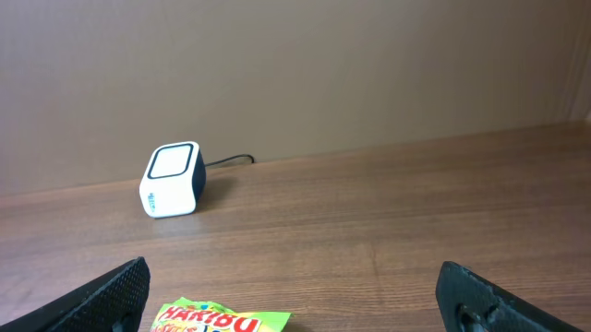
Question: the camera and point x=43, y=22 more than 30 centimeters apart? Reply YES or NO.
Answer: YES

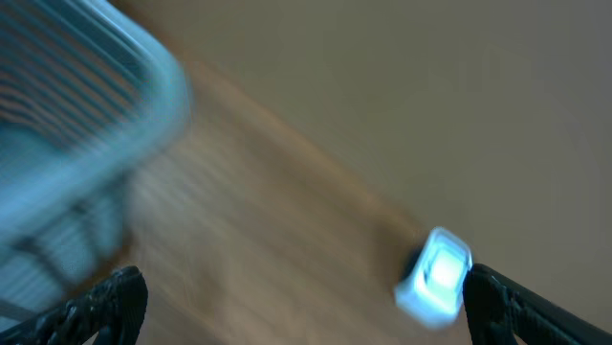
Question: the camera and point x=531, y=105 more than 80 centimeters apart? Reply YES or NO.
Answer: NO

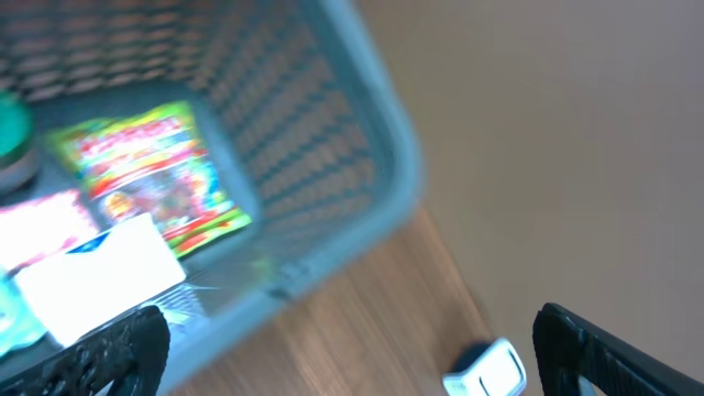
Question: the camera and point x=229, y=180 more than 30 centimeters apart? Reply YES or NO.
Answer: YES

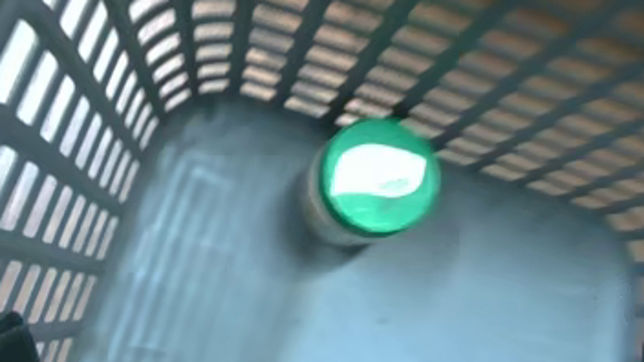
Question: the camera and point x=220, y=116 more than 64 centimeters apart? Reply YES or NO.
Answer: NO

